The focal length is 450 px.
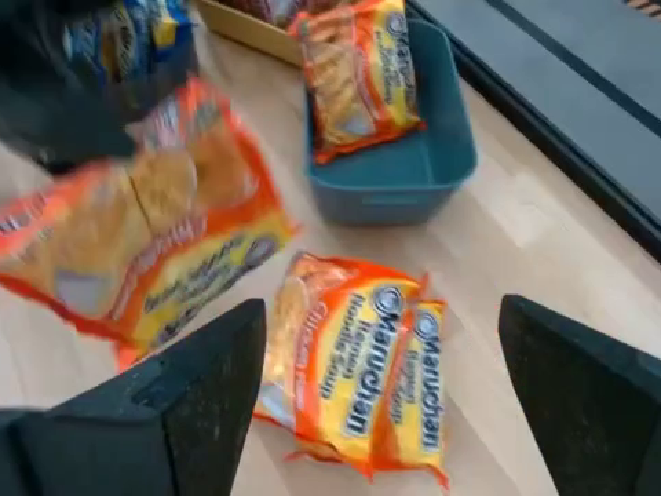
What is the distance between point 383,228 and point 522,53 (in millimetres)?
1727

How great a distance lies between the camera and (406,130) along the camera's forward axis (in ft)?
1.53

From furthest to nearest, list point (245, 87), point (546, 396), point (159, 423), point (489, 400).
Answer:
point (245, 87), point (489, 400), point (546, 396), point (159, 423)

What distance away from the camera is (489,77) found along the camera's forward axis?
1.660 feet

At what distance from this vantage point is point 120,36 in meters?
0.41

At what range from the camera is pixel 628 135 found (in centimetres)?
159.6

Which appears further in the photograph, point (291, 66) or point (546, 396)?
point (291, 66)

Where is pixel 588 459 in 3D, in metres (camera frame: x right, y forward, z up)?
(0.044, 0.074, -0.036)

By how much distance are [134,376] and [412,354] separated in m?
0.28

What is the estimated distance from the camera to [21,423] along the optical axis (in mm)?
36

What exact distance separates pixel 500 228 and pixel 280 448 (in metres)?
0.28

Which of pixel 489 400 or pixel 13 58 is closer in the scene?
pixel 13 58

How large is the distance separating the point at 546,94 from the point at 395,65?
1509 mm

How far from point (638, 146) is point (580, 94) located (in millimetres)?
291

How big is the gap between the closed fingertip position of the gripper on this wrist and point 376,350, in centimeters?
18.8

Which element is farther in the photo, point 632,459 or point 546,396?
point 546,396

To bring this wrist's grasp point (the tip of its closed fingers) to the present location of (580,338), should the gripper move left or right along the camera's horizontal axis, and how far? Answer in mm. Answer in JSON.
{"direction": "right", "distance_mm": 33}

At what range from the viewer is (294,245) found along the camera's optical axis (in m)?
0.42

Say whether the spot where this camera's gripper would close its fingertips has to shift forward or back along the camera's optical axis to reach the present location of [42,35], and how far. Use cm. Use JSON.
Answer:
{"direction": "forward", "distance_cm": 8.9}

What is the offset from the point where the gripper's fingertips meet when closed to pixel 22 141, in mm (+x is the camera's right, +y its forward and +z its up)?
(-162, 111, 71)

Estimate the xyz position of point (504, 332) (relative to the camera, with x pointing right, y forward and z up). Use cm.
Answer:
(4.1, 10.4, -2.0)

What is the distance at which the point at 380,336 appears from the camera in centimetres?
29.3

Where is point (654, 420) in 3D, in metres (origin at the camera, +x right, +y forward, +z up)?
(0.045, 0.060, -0.024)

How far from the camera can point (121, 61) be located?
427mm

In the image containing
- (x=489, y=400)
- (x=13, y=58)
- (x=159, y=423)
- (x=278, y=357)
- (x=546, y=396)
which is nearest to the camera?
(x=159, y=423)

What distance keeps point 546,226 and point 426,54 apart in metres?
0.21

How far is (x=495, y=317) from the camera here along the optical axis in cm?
38.6
